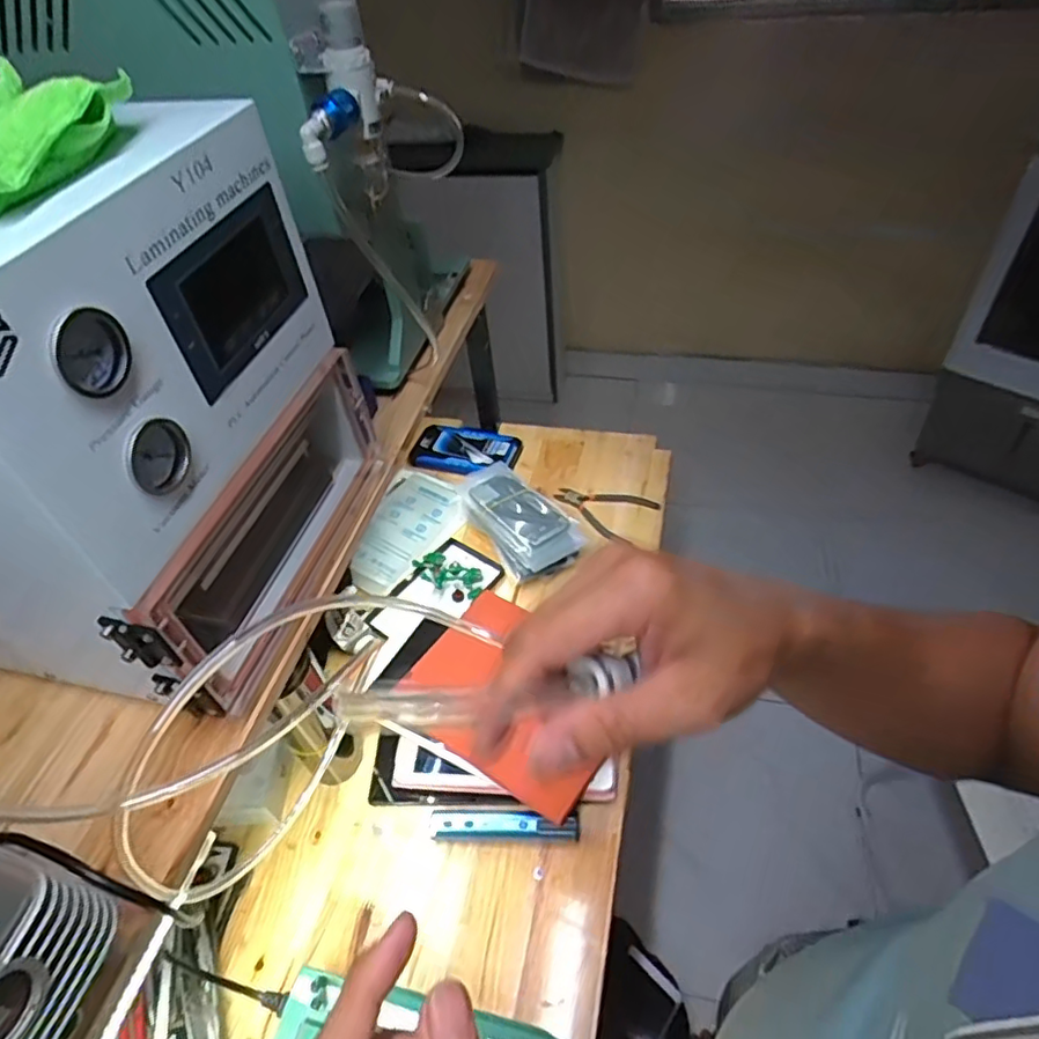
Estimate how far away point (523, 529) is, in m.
0.972
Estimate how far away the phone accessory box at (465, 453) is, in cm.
112.2
